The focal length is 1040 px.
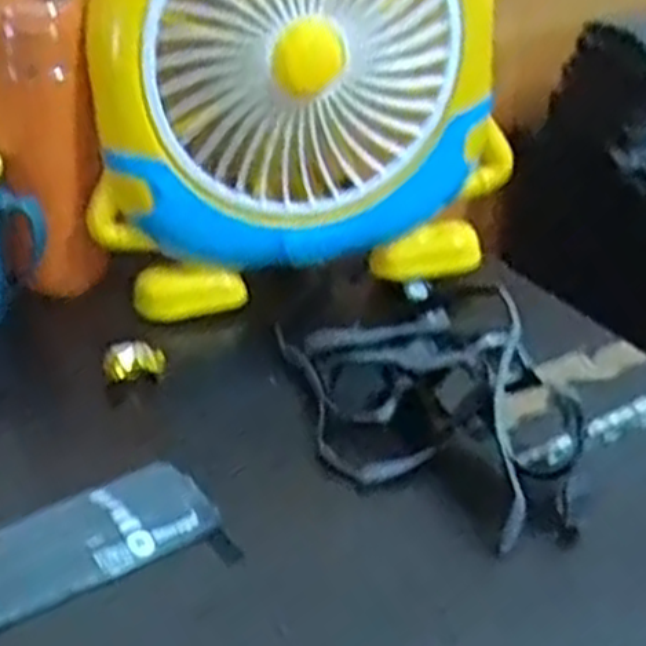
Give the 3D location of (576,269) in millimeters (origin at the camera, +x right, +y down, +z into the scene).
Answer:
(227, -46, 984)

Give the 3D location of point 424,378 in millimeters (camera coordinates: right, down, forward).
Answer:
(56, 31, 585)

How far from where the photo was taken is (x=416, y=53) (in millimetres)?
643

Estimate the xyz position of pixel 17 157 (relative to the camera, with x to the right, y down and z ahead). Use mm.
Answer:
(-186, -101, 627)

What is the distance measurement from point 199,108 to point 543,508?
295 millimetres

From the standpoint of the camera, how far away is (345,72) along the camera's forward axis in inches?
24.38

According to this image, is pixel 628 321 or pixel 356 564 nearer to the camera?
pixel 356 564

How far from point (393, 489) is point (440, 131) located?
0.23 metres

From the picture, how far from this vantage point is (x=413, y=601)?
52.9 centimetres

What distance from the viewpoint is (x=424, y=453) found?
550mm

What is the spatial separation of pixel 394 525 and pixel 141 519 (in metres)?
0.13

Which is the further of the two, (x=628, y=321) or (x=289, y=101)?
(x=628, y=321)

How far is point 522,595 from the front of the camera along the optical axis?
0.53 metres

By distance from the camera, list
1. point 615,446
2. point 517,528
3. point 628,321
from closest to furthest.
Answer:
1. point 517,528
2. point 615,446
3. point 628,321

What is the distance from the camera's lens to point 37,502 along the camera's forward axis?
592mm

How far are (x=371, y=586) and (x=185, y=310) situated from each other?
0.733 ft

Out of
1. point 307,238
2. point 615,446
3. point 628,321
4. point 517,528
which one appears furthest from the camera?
point 628,321

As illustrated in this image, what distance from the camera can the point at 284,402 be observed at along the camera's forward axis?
2.019 feet

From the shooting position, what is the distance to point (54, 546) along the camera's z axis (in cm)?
49.9

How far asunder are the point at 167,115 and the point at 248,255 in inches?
4.09

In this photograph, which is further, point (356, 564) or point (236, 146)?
point (236, 146)

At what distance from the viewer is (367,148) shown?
2.124 feet

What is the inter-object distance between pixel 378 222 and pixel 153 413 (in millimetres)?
184
